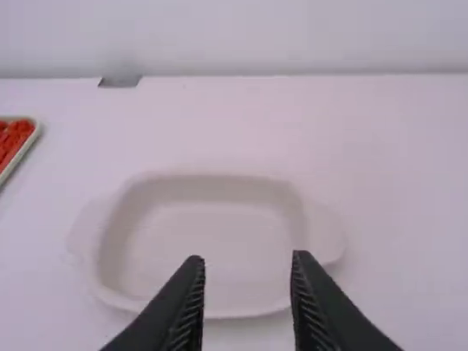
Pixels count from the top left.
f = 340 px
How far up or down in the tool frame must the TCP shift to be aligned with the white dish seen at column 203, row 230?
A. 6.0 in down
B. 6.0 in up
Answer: A
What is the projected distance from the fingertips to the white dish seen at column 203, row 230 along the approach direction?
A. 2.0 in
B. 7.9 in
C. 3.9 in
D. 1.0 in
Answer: B
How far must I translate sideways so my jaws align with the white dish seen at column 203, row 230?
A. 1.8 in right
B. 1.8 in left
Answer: B
